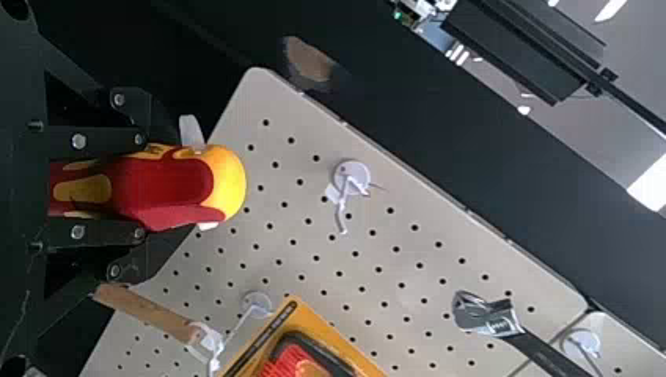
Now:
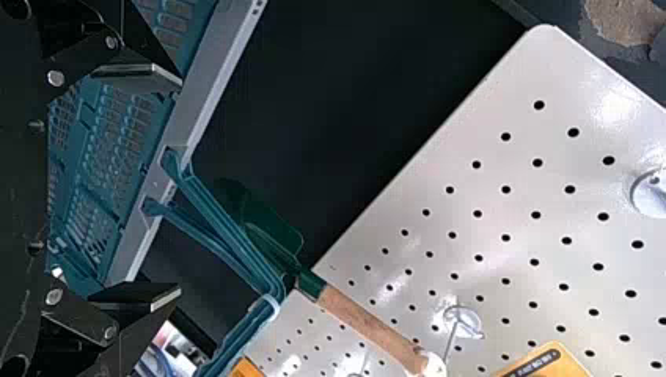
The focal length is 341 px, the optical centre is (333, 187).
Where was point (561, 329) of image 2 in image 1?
[324, 292]
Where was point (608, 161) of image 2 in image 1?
[316, 158]
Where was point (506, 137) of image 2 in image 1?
[251, 148]
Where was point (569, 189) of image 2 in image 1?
[299, 181]
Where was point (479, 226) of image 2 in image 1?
[250, 220]
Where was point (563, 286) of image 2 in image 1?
[315, 258]
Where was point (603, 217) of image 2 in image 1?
[324, 199]
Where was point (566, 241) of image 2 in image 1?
[308, 221]
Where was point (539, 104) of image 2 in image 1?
[266, 122]
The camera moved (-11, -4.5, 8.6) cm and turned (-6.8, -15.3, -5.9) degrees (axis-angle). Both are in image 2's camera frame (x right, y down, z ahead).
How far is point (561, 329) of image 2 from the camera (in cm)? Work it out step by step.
Same point in image 1: (324, 292)
Lens distortion: small
With the camera's turn undone = (324, 292) rotated by (6.8, 15.3, 5.9) degrees = (407, 254)
Parallax in x = 407 - 561 = -154 px
Pixels from centre = 407 - 333 = 74 px
Depth = (focal length * move right - pixels from centre * move ahead) / parallax = (341 * (-11) - 74 * 8.6) / (-154) = (-3751 - 636.4) / (-154) = -4387.4 / (-154) = 28.5 cm
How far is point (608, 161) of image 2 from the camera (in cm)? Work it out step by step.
Same point in image 1: (316, 158)
Lens distortion: small
With the camera's turn undone = (316, 158) rotated by (6.8, 15.3, 5.9) degrees = (414, 118)
Parallax in x = 414 - 608 = -194 px
Pixels from centre = 414 - 333 = 81 px
Depth = (focal length * move right - pixels from centre * move ahead) / parallax = (341 * (-11) - 81 * 8.6) / (-194) = (-3751 - 696.6) / (-194) = -4447.6 / (-194) = 22.9 cm
